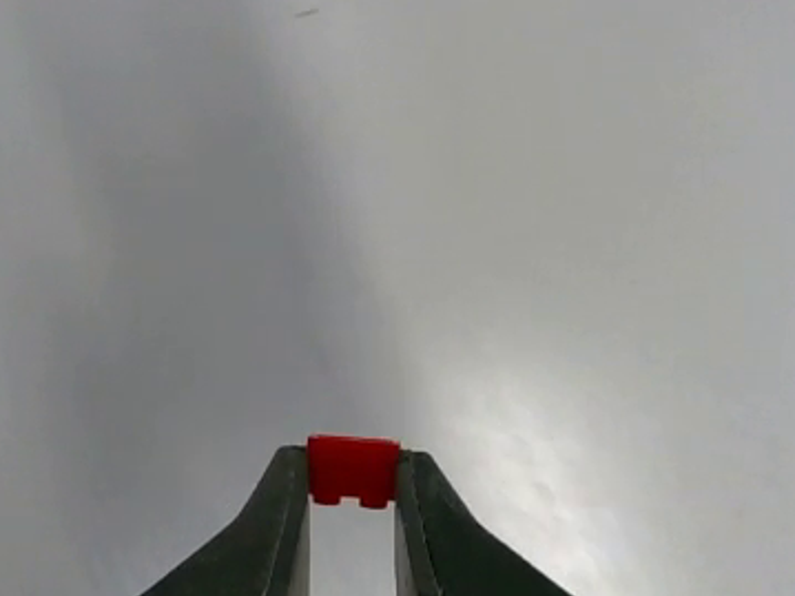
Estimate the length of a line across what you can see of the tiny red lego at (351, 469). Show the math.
Actual size ~ 1.1 cm
Edges: (349, 497), (354, 438)
Size in the image = sqrt((354 - 349)**2 + (497 - 438)**2) = 59 px
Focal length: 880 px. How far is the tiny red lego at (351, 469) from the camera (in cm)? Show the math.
Depth = focal length * actual size / size in the image = 880 * 1.1 / 59 = 16.4 cm
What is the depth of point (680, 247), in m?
0.22
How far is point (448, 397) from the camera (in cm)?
22.5
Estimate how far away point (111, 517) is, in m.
0.23
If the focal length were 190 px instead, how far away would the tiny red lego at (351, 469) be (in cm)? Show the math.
Depth = focal length * actual size / size in the image = 190 * 1.1 / 59 = 3.5 cm
